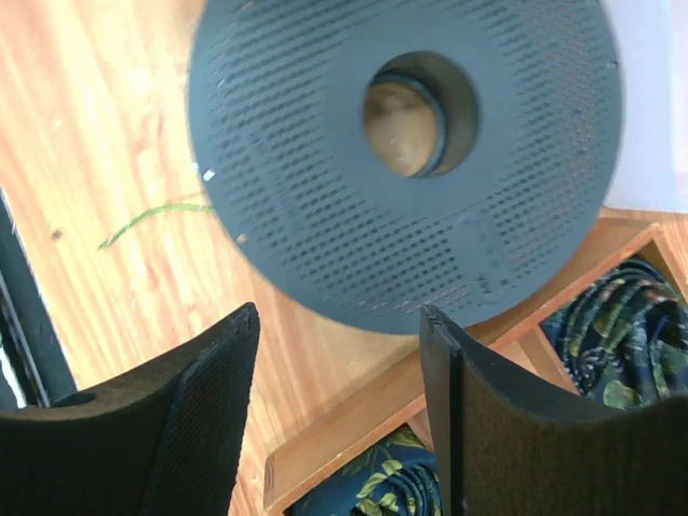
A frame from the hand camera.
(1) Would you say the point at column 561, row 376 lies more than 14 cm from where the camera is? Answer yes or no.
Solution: Yes
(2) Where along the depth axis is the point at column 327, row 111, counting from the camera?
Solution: Approx. 20 cm
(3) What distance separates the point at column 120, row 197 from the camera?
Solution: Approx. 25 cm
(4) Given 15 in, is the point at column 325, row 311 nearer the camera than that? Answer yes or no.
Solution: Yes
